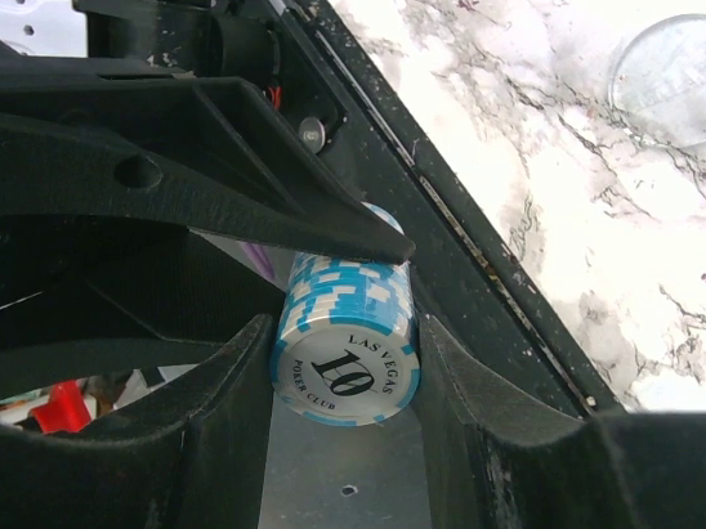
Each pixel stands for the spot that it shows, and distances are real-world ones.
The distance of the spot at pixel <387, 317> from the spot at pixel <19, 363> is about 9 cm.
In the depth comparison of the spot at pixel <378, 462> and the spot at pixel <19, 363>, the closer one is the spot at pixel <19, 363>.
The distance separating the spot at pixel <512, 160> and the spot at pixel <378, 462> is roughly 29 cm.
